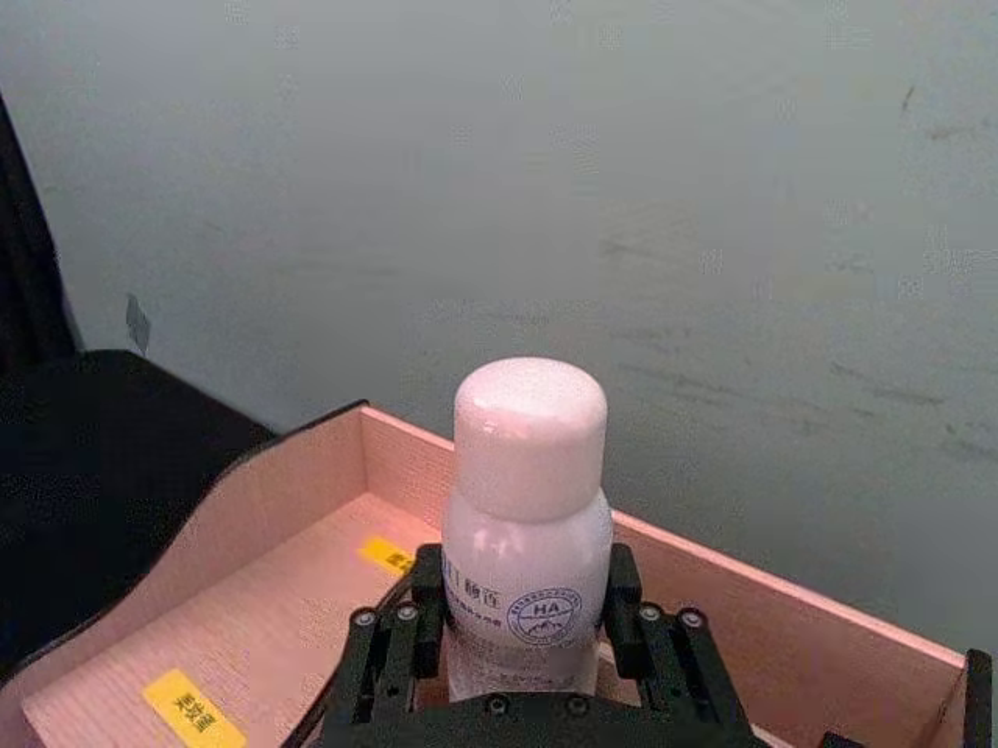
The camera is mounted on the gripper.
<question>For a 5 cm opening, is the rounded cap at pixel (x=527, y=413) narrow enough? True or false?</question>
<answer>True.</answer>
